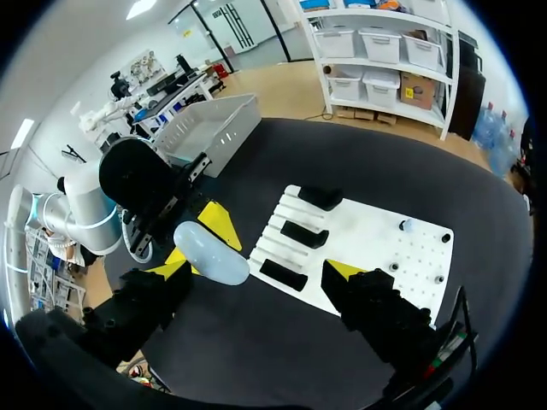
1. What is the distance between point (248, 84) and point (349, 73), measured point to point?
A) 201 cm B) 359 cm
A
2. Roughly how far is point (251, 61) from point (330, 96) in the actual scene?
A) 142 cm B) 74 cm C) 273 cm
C
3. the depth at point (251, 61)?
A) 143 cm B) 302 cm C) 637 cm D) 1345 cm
B
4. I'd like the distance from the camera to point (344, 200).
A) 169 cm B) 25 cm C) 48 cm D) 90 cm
B
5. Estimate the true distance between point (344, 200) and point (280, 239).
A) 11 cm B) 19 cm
A
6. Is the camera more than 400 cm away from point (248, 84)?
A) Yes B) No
B
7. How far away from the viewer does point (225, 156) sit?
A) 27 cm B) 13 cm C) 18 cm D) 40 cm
D
